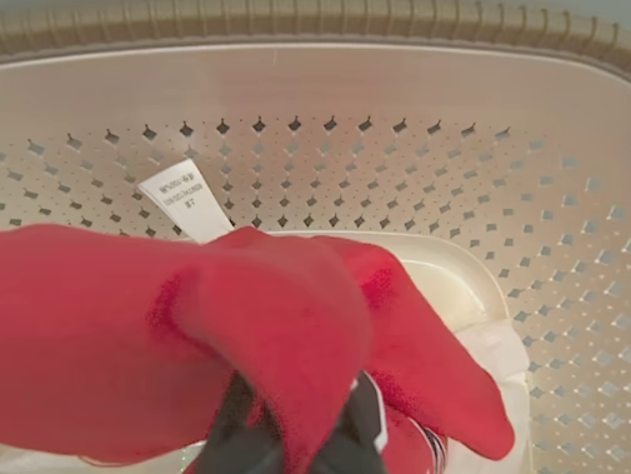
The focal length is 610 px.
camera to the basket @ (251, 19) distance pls 0.170 m, roughly.
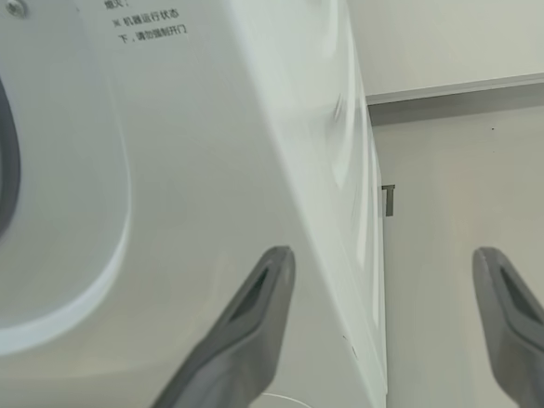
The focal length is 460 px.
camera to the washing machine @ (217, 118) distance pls 0.230 m, roughly.
